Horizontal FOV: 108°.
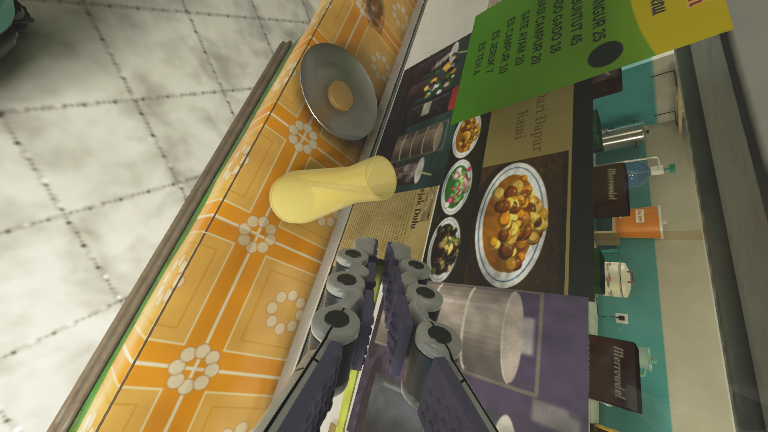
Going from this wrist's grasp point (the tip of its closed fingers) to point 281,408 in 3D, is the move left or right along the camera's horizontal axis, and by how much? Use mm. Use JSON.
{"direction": "left", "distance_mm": 19}

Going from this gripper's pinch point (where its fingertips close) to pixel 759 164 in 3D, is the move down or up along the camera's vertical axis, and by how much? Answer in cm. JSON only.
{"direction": "up", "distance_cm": 6.8}

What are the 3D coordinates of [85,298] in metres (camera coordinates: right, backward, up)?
(-0.896, -0.848, -0.248)

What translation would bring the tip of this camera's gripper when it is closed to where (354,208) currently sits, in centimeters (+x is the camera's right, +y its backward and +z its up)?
(-5.5, -40.2, 4.4)

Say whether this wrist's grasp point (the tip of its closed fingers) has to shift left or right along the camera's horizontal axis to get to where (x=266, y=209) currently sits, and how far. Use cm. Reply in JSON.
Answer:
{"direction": "left", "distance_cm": 19.4}

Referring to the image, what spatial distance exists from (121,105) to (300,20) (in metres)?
0.94

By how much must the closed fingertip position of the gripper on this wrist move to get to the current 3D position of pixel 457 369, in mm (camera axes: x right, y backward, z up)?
(23, 68, -14)

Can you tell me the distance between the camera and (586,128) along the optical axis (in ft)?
1.03

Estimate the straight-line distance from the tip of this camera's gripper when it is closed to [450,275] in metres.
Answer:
0.22

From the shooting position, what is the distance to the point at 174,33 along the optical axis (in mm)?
1060

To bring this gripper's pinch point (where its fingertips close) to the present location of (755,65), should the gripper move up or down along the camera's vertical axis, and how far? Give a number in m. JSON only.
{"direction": "up", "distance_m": 0.156}

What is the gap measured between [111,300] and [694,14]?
1400 mm

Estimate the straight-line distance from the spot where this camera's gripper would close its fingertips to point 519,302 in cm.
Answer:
19.4

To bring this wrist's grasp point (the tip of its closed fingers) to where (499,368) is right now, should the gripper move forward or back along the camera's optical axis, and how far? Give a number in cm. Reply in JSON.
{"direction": "forward", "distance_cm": 11.5}

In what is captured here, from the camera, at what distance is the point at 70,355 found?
0.82 m

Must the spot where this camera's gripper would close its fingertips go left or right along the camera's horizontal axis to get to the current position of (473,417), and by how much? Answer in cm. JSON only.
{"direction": "right", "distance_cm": 2.3}

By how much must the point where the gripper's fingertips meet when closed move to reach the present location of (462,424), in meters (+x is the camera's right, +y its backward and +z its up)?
(0.021, 0.080, -0.020)

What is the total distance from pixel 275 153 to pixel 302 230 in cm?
14.3

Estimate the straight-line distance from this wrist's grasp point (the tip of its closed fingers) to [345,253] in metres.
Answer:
0.03

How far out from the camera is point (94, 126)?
0.89 metres
